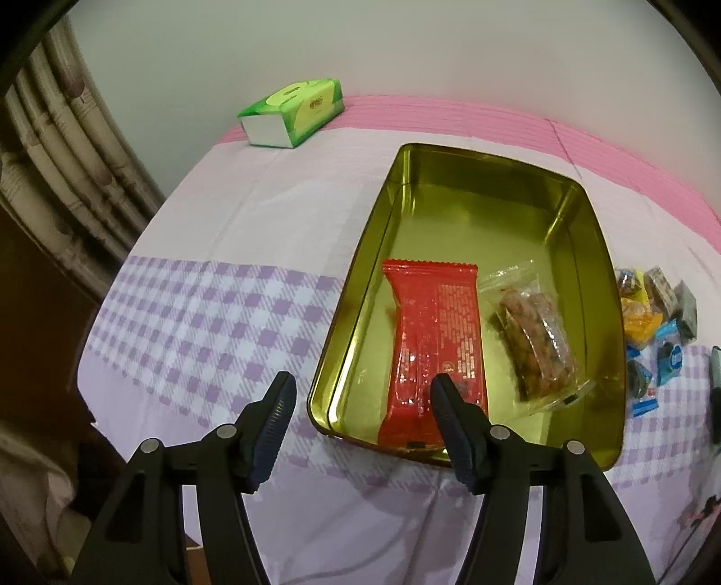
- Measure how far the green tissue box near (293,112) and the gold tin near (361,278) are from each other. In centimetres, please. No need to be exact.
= 27
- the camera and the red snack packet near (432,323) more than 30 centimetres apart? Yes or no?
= no
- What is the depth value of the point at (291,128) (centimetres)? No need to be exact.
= 30
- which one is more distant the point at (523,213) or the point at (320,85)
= point at (320,85)
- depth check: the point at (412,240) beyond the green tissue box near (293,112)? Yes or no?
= no
